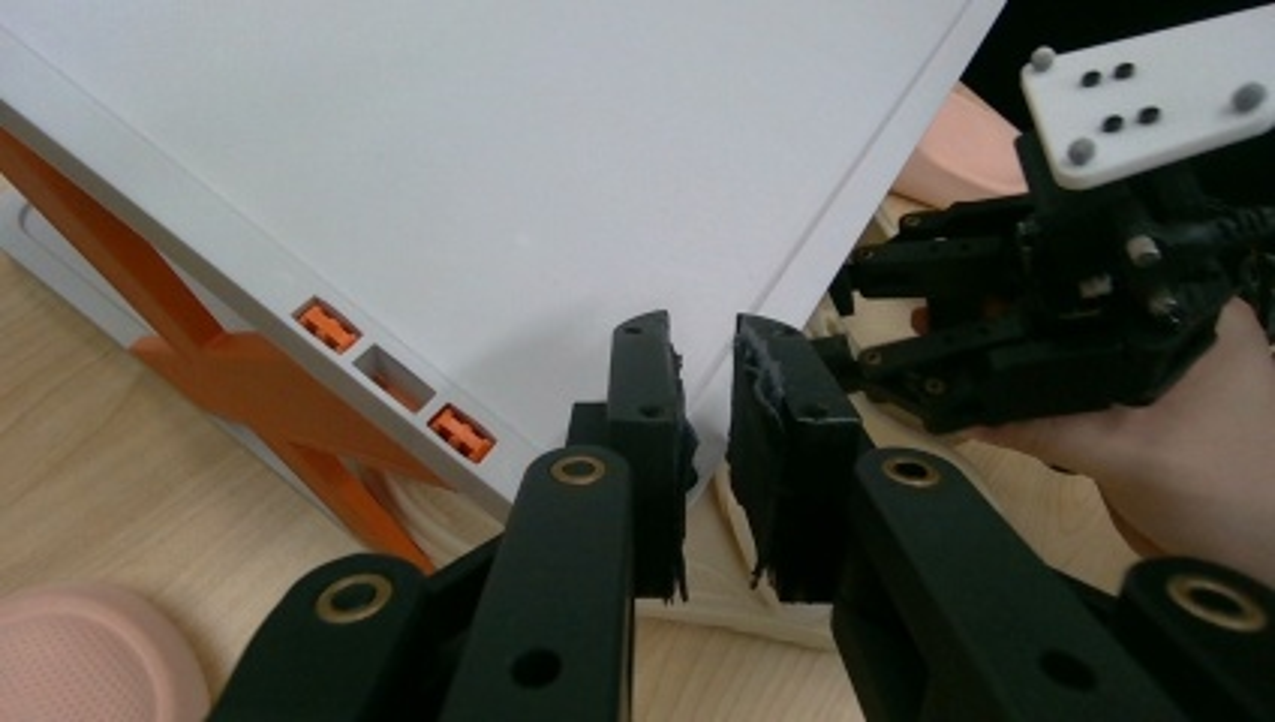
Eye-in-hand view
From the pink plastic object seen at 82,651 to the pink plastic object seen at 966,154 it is 48.3 centimetres.
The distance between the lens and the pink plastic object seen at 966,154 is 40.8 centimetres.
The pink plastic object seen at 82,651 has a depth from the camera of 19.3 centimetres.
